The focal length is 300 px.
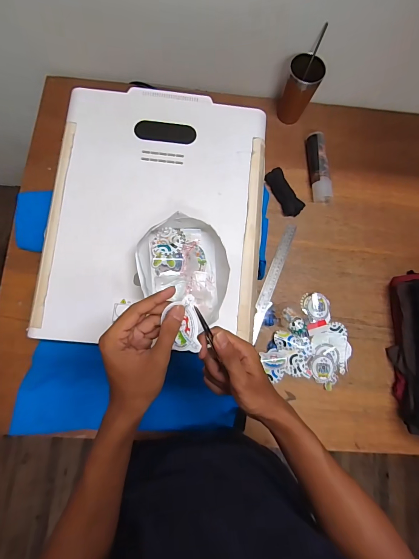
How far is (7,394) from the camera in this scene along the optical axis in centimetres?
63.9

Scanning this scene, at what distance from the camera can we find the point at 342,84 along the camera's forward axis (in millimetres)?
829

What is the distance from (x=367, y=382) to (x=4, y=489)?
152.8cm

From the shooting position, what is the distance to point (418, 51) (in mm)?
703

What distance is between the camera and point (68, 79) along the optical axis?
0.825 m

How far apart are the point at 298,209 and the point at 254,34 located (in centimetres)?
45.2

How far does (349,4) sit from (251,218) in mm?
601

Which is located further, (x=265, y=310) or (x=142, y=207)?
(x=265, y=310)

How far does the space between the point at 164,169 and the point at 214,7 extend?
1.643ft

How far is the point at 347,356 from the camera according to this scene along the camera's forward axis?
2.318 ft

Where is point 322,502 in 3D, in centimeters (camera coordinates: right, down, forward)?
(13.6, 26.8, 35.8)

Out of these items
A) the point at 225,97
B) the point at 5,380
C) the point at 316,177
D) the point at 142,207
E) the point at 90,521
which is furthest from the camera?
the point at 225,97

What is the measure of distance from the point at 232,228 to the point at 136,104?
0.326 m

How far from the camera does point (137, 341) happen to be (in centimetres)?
35.2

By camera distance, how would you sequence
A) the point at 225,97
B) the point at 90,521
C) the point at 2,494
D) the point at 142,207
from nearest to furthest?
the point at 90,521, the point at 142,207, the point at 225,97, the point at 2,494

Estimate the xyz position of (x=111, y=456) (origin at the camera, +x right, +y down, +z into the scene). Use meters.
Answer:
(-0.104, 0.188, 0.316)

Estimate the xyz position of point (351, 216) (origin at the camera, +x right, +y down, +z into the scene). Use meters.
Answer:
(0.366, -0.161, 0.768)

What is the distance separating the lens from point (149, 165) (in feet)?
1.909

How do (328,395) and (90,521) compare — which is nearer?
(90,521)

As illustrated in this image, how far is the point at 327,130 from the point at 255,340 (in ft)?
1.962

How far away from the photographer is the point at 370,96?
819 millimetres

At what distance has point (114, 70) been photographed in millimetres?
842

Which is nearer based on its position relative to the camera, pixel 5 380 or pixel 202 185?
pixel 202 185
